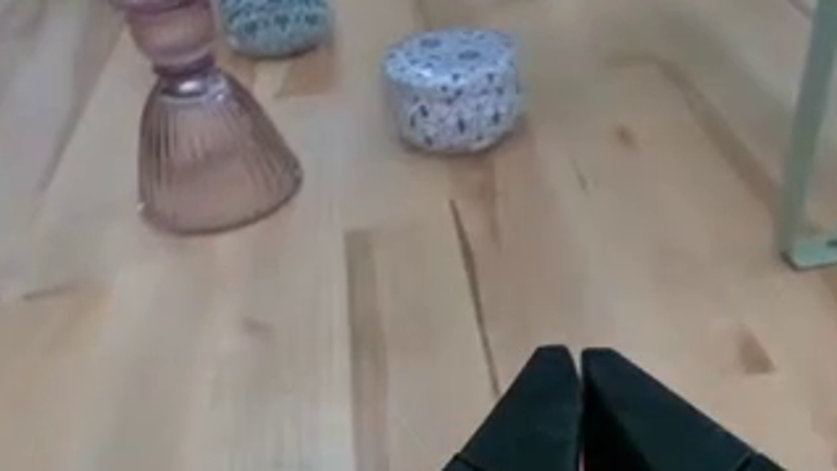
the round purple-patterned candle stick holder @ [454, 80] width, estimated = 58 mm.
